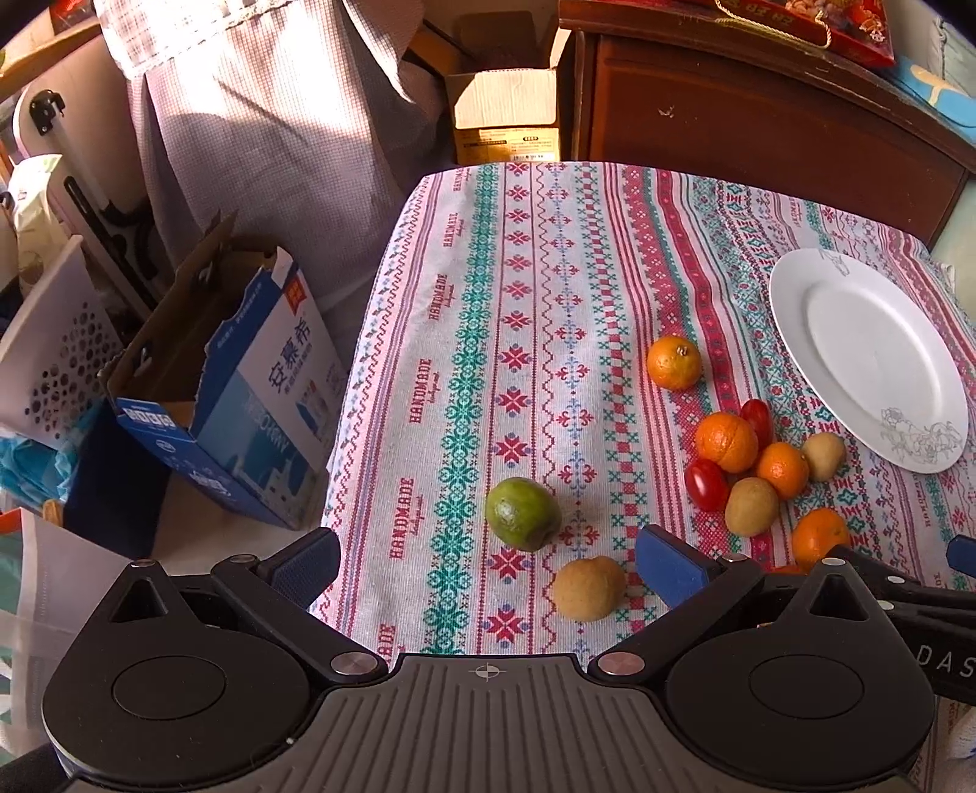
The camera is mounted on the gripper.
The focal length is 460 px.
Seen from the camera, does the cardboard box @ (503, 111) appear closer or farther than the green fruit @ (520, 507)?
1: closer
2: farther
2
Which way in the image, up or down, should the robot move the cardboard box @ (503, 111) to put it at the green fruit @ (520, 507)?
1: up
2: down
2
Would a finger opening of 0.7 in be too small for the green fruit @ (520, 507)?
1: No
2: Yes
2
